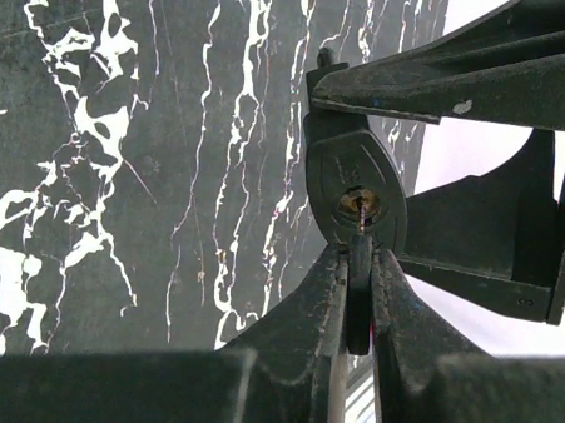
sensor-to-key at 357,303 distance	0.12m.
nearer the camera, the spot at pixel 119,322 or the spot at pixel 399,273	The spot at pixel 399,273.
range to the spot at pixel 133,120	0.25m.
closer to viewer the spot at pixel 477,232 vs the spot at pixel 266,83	The spot at pixel 477,232.
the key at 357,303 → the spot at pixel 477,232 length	0.10m.
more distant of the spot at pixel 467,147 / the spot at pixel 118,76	The spot at pixel 467,147.
